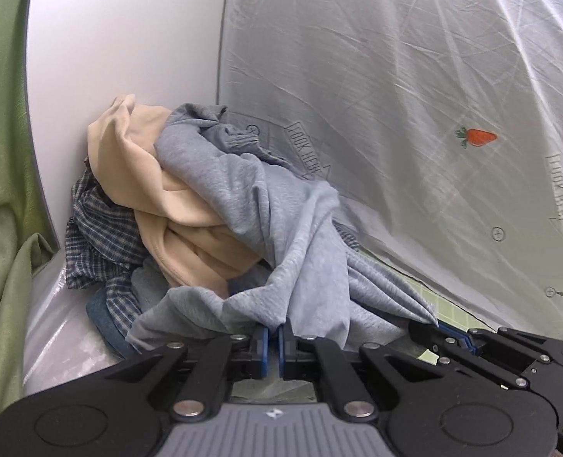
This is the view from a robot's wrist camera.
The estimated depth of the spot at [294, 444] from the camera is 4.5 cm.
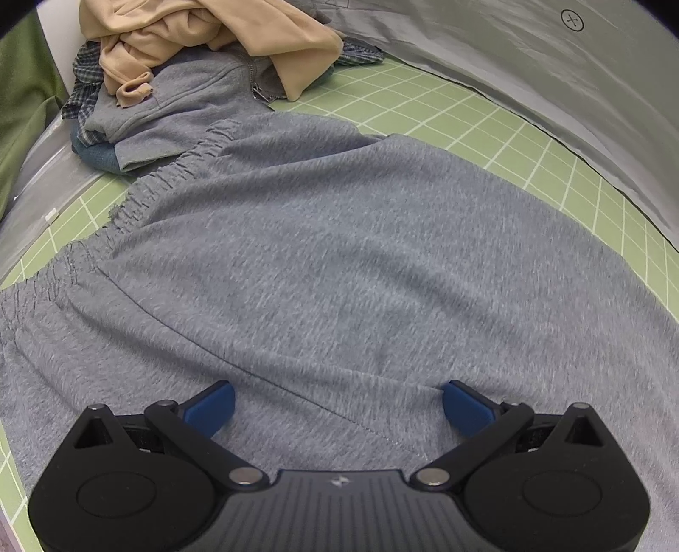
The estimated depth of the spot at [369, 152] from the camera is 20.7 cm.
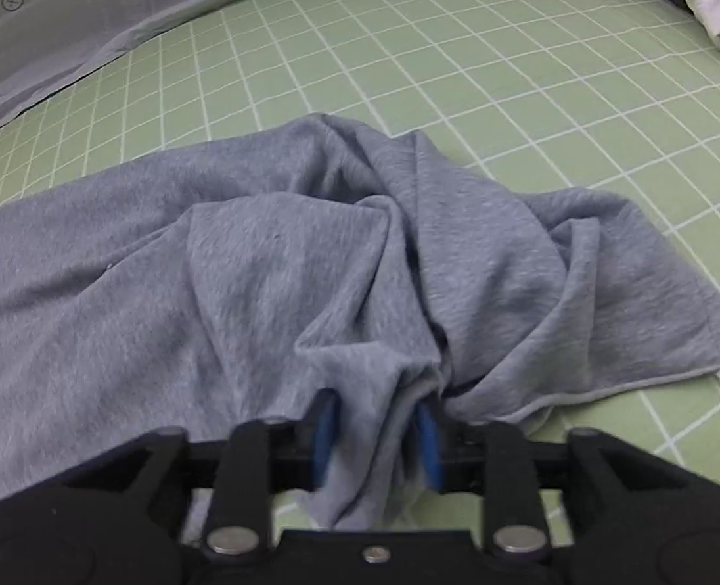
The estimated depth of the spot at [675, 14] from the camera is 34.9 cm.
